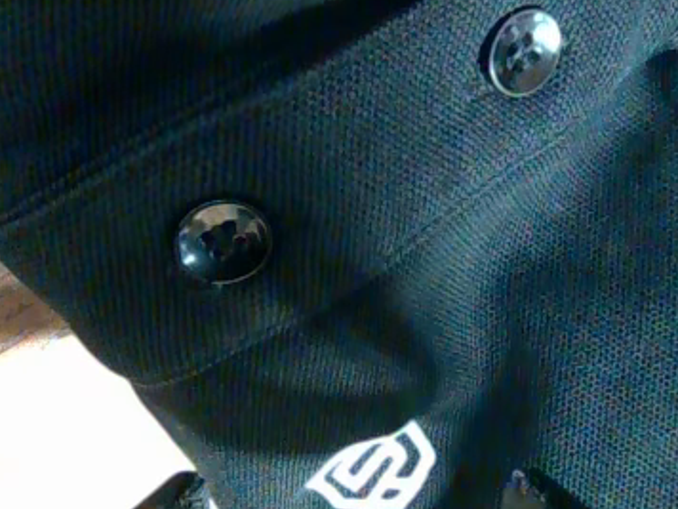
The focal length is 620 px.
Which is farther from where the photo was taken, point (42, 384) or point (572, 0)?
point (42, 384)

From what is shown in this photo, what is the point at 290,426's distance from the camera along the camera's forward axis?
3.60 inches

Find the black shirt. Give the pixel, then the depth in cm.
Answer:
[621, 321], 10.1 cm

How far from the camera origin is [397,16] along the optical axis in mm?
75

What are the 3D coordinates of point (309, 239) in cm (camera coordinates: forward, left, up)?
(8.1, 0.4, 0.2)

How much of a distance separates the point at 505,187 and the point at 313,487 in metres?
0.06

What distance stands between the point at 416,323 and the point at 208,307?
0.03m

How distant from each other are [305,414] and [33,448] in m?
0.06

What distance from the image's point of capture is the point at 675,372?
0.329 feet

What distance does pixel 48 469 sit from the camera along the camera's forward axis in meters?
0.12

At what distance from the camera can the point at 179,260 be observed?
0.250ft

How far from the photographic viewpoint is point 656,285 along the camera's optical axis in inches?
4.01

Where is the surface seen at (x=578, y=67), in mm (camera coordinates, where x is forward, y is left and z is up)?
(88, -34, 27)

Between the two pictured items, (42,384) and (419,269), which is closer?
(419,269)

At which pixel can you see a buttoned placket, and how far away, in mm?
[315, 187], 79 mm

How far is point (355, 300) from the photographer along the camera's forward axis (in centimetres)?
8.8

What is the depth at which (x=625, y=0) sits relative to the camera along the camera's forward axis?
0.09 m

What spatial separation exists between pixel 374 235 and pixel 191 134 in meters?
0.03
